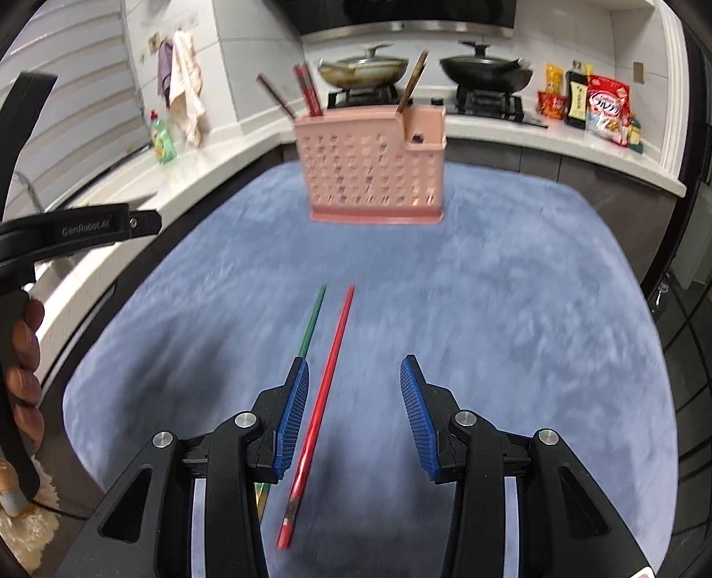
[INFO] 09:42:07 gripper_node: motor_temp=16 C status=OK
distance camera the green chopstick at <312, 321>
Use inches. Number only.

10.3

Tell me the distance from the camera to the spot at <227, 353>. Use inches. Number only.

9.6

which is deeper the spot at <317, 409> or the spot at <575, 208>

spot at <575, 208>

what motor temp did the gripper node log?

It logged a motor temp of 16 C.

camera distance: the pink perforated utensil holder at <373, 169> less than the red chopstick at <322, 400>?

No

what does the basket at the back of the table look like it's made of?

Looks like plastic.

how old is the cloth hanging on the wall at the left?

Can't tell its age from a photo.

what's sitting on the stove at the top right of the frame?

It's a dark pan with a lid on it.

